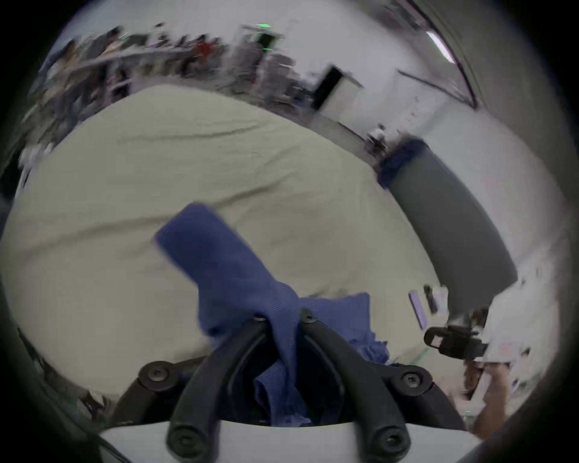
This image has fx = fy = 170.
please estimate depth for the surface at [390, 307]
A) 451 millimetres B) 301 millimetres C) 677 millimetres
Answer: A
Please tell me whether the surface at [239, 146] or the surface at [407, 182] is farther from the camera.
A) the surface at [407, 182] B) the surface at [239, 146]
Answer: A
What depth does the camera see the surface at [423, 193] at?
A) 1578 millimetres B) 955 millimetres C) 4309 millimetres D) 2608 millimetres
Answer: B
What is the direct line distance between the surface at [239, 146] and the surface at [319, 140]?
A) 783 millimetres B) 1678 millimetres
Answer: A
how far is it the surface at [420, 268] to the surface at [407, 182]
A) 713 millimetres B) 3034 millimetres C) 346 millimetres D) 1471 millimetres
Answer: A
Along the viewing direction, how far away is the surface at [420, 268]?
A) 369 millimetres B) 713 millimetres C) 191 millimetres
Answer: B
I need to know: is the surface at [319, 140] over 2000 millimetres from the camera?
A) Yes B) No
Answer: B
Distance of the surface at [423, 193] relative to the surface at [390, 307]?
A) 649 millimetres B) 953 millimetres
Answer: B
